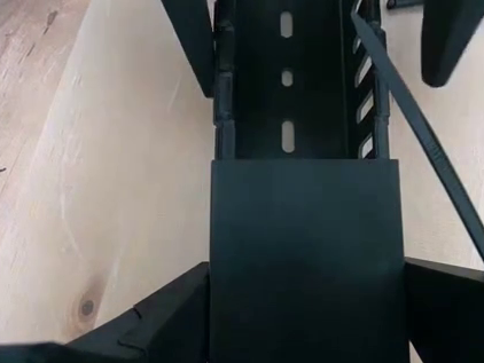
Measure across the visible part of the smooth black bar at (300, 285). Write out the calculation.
True span ≈ 4.7 cm
Edges: (211, 285), (401, 285)
Apparent span = 401 - 211 = 190 px
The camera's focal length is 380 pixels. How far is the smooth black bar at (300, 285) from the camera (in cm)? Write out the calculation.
Distance from the camera = focal length × true span / apparent span = 380 × 4.7 / 190 = 9.4 cm
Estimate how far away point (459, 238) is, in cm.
14.5
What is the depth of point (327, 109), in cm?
13.8
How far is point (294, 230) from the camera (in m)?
0.09
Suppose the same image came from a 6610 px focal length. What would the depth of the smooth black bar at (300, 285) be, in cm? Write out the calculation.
Distance from the camera = focal length × true span / apparent span = 6610 × 4.7 / 190 = 163.5 cm
